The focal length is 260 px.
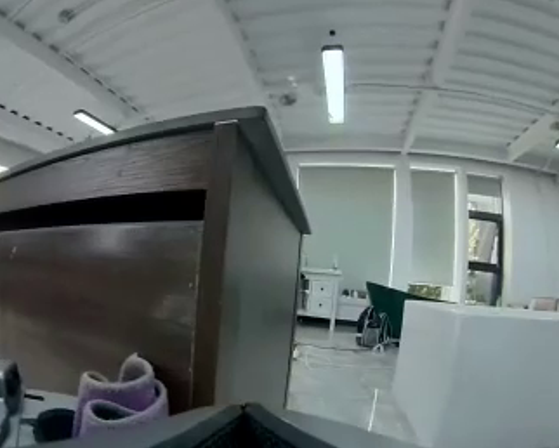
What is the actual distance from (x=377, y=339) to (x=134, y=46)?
13.194 feet

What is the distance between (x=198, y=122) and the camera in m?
0.21

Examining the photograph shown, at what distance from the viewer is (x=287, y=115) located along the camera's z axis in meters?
3.79

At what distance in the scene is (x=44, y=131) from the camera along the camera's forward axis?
11.647 ft

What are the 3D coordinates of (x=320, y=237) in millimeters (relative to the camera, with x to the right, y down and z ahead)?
(650, 197, 4204)

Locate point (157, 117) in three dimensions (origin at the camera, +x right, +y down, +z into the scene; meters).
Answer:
(-1.822, -1.708, 3.761)

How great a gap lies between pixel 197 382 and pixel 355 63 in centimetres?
328.3

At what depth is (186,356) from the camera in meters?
0.17

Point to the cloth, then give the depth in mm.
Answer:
[120,398], 116 mm

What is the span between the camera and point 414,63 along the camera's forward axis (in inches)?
101.13

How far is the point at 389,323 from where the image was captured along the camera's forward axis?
286.0 centimetres

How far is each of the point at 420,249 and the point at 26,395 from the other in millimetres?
4548

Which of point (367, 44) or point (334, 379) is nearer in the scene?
point (334, 379)

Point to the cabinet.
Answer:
(124, 276)

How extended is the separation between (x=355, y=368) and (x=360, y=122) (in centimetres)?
331.4

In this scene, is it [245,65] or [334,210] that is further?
[334,210]

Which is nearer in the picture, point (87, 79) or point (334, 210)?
point (87, 79)

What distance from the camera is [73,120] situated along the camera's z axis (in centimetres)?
355.0

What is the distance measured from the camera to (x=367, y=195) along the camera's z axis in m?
4.26
